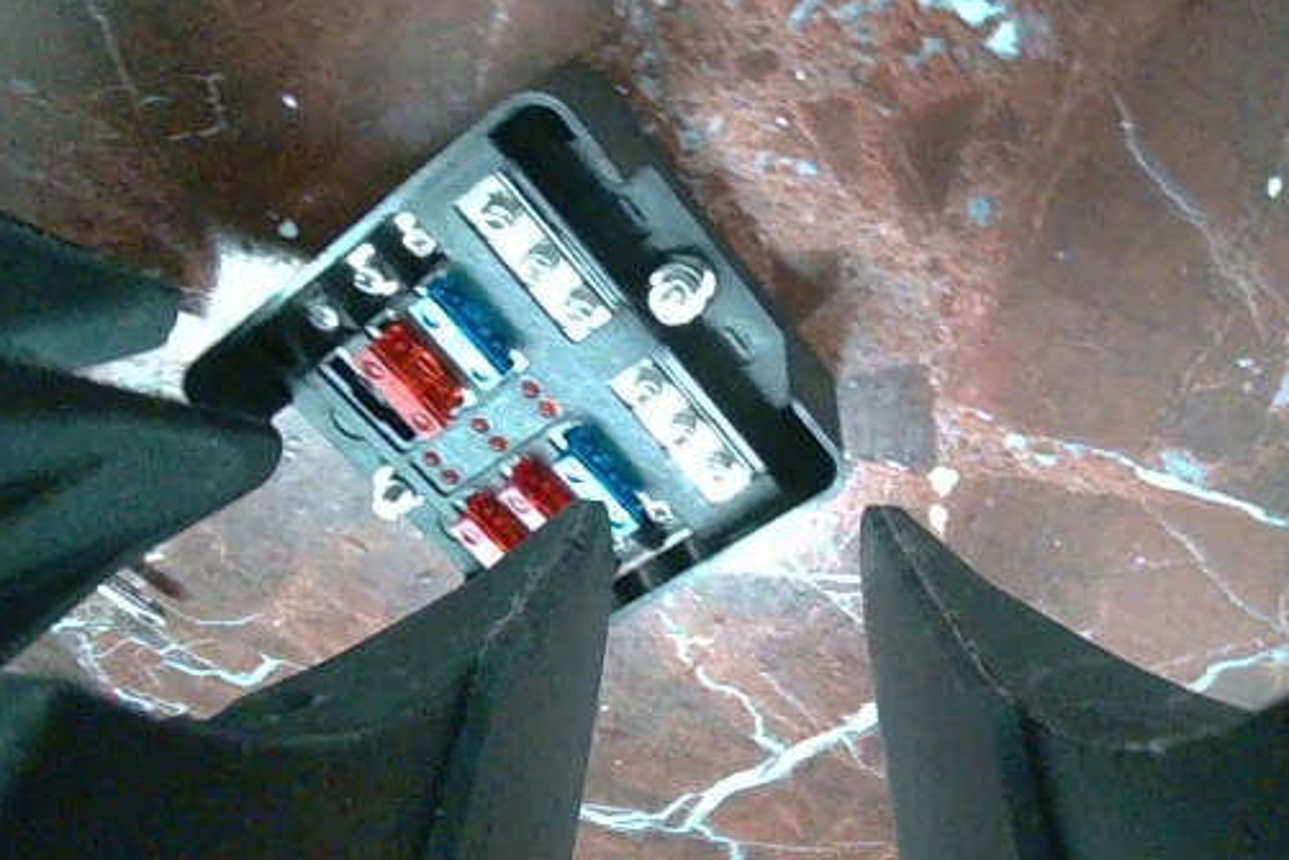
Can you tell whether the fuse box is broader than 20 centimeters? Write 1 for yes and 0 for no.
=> 0
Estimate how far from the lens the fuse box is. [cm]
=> 17.5
